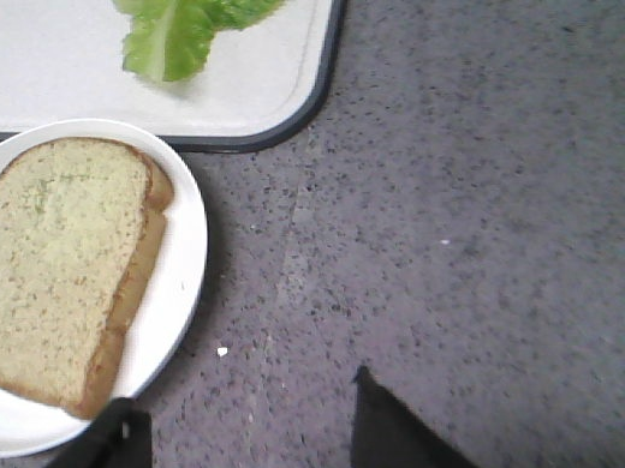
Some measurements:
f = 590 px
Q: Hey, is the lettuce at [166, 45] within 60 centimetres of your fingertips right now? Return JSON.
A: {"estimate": true}
